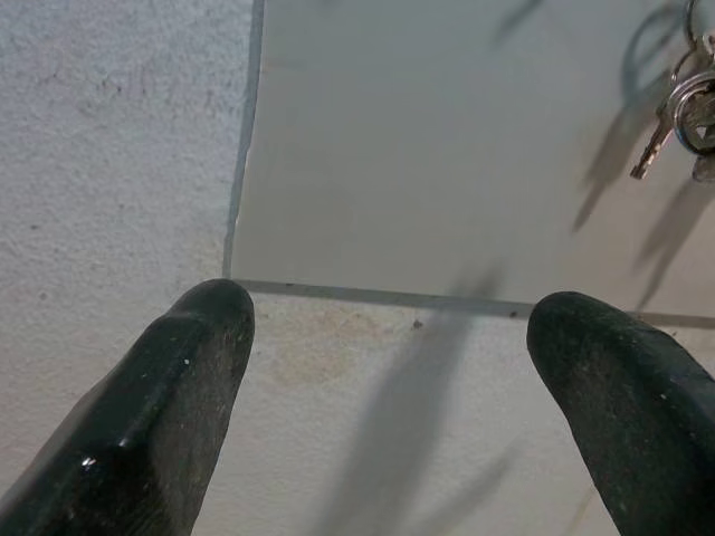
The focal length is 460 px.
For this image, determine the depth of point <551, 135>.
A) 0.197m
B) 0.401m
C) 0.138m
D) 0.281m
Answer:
A)
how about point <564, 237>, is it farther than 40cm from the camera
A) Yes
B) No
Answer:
B)
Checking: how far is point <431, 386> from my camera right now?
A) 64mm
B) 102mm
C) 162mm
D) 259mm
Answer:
D)
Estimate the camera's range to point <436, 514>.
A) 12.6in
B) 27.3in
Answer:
A)
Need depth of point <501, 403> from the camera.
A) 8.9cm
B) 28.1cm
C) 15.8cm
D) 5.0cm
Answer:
B)
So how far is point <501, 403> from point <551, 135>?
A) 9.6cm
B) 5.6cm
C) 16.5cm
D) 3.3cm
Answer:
C)
